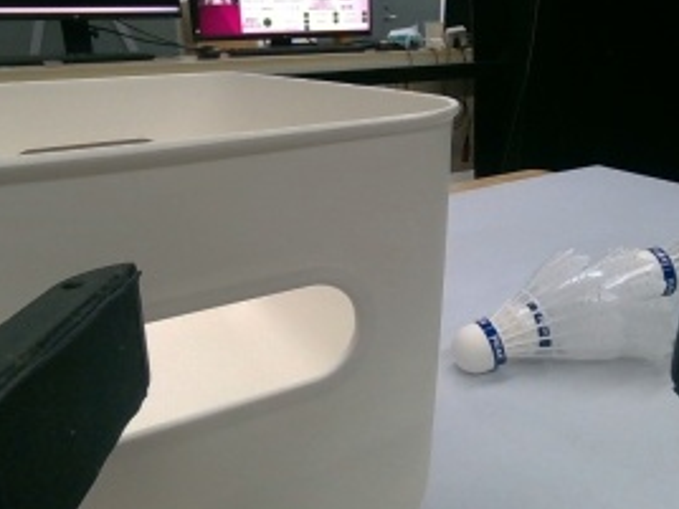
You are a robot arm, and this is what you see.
[request] Locate the bin with one point. Write 'skip' for anything that's not in the picture.
[reply] (196, 198)
[request] which one closer to camera, the surface at (502, 89) or the surface at (345, 269)?
[reply] The surface at (345, 269).
[request] Tell me the distance from the camera to the surface at (310, 186). No need to be exact.
[reply] 124 millimetres.
[request] Can you see the shuttlecocks?
[reply] Yes.
